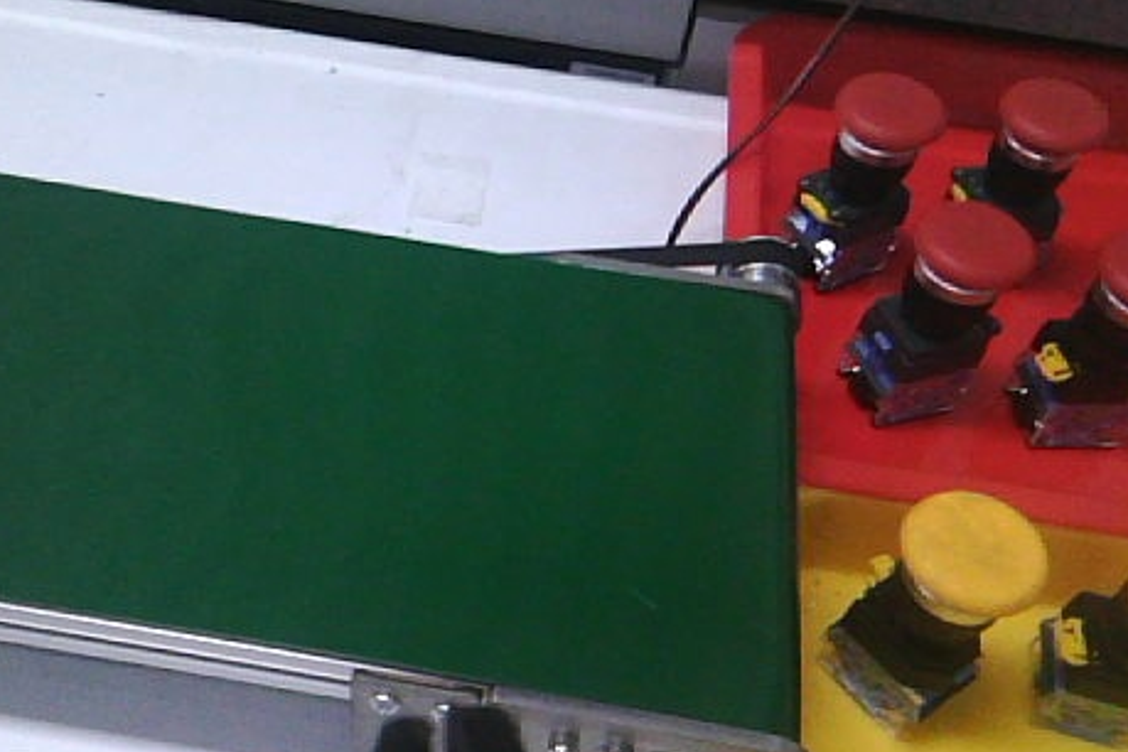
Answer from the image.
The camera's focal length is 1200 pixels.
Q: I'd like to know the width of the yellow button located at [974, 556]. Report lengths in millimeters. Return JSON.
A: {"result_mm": 36}
